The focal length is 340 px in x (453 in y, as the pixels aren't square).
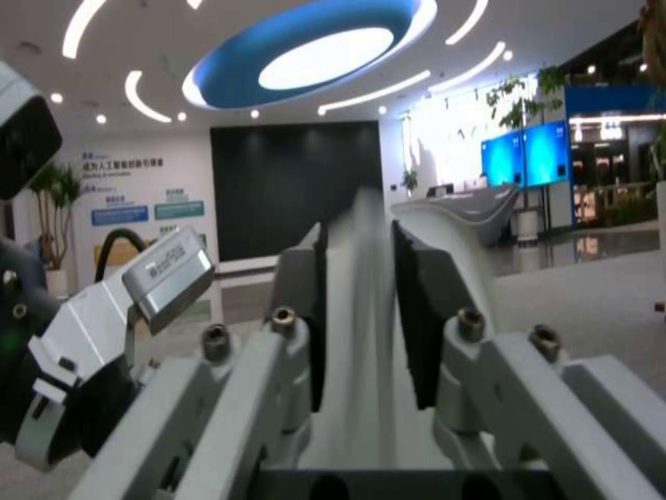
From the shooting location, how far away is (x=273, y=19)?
4282mm

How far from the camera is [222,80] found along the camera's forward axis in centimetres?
528.8

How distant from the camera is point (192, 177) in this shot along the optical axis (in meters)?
6.059

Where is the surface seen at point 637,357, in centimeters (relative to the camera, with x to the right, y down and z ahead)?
(107.8, 28.7, 118.3)

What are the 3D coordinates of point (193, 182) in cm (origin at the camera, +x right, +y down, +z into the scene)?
(-253.8, -91.3, 605.8)

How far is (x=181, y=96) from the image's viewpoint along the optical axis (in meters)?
5.677

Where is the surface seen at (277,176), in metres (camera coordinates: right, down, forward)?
(-1.012, -0.992, 6.043)

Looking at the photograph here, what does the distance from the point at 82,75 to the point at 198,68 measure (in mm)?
1673

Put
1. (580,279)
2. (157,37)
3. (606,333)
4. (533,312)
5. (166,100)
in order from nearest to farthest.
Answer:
1. (606,333)
2. (533,312)
3. (580,279)
4. (157,37)
5. (166,100)

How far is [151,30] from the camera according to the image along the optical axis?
4.298 metres

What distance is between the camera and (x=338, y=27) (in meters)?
4.451

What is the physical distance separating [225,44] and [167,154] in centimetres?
223.6

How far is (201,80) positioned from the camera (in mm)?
5262

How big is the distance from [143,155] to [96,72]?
1.332 m

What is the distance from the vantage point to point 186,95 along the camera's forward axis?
570.1 cm

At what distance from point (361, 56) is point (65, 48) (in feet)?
13.178

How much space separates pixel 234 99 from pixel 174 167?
1496 millimetres

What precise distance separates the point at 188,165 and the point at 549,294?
578.1 centimetres

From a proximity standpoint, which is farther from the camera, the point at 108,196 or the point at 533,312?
the point at 108,196

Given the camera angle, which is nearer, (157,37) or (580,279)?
(580,279)

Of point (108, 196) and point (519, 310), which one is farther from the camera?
point (108, 196)

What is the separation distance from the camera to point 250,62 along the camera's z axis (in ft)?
16.149

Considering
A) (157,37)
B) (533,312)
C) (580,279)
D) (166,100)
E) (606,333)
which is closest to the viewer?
(606,333)
